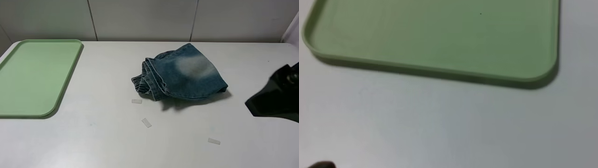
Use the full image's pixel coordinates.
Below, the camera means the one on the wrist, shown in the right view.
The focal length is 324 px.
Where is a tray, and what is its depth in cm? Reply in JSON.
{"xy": [438, 0], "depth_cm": 38.9}
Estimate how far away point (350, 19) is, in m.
0.377
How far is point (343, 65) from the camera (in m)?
0.356
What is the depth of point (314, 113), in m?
0.332
